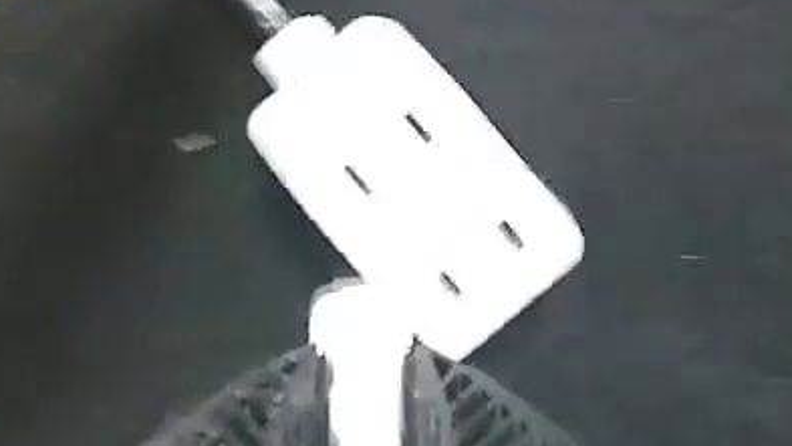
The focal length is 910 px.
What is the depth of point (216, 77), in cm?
14.8
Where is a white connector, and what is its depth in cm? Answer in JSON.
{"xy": [379, 144], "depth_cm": 14.0}
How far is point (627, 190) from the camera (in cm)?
15.2
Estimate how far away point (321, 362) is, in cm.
11.9
